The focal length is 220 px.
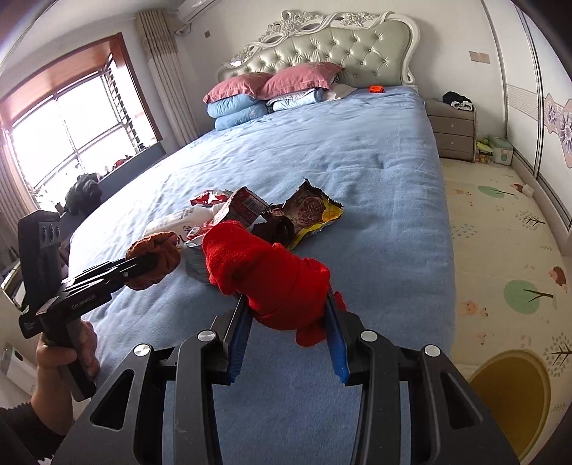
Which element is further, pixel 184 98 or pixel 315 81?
pixel 184 98

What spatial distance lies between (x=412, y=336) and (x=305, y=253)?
0.132 meters

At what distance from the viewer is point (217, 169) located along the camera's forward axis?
62.2 cm

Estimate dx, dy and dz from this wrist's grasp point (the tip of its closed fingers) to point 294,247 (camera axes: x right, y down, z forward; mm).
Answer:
(10, -29, 107)

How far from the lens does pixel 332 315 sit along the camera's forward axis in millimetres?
89

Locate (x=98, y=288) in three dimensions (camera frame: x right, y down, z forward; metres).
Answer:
(-0.155, 0.040, 0.130)

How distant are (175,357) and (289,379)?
0.301 ft

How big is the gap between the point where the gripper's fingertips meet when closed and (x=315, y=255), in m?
0.097

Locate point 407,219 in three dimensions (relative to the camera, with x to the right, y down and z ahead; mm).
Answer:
(140, -25, 222)

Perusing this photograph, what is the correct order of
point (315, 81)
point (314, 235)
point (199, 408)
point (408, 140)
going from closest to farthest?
point (199, 408), point (314, 235), point (408, 140), point (315, 81)

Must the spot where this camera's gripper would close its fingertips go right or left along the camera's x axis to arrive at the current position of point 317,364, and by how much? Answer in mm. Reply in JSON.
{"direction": "right", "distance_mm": 21}

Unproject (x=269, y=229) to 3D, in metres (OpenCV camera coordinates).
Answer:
(-0.015, -0.010, 0.213)

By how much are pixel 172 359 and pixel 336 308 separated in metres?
0.071

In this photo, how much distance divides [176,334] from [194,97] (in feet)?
9.360

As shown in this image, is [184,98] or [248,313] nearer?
[248,313]

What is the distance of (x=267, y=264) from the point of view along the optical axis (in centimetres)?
9.9

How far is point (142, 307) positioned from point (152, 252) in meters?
0.090

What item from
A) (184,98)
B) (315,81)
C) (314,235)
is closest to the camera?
(314,235)

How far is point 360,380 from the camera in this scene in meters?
0.061

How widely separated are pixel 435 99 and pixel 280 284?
80.06 inches

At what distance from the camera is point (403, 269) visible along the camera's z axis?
17.5 cm

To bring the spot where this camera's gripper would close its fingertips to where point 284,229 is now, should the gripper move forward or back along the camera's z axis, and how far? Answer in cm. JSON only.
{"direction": "forward", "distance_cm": 9.0}

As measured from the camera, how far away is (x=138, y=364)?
2.07 inches

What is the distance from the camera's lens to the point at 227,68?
184.3 cm

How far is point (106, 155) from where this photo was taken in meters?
2.028

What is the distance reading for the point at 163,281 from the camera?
10.03 inches

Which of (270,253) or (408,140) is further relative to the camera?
(408,140)
